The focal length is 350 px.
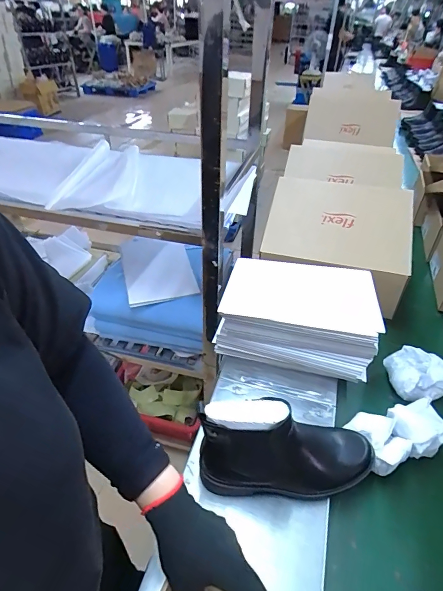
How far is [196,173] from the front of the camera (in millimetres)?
1027

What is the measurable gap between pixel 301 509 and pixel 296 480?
0.174ft

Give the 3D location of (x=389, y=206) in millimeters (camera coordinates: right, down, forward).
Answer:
(445, -236, 920)

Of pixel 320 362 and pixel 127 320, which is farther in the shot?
pixel 127 320

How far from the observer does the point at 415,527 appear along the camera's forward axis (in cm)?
54.1

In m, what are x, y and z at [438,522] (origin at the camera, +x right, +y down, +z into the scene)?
(0.339, 0.355, 0.552)

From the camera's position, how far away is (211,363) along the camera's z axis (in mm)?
973

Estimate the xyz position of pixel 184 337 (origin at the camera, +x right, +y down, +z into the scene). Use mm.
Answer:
(-104, 115, 988)

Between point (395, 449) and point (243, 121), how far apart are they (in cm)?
213.3

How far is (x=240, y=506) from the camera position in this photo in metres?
0.55

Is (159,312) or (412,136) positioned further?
(412,136)

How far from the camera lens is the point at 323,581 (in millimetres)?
491

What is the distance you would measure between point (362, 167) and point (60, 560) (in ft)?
3.77

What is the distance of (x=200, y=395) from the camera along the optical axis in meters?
1.27

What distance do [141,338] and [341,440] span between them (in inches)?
25.81

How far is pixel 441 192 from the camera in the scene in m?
1.07

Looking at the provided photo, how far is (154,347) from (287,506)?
666mm

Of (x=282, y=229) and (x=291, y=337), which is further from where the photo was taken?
(x=282, y=229)

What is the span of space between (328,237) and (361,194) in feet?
0.59

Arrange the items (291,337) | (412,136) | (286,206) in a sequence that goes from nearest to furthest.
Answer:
(291,337)
(286,206)
(412,136)

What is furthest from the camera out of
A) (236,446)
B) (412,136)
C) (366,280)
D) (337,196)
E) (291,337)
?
(412,136)

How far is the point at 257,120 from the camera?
1.03 meters

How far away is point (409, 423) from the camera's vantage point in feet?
1.98
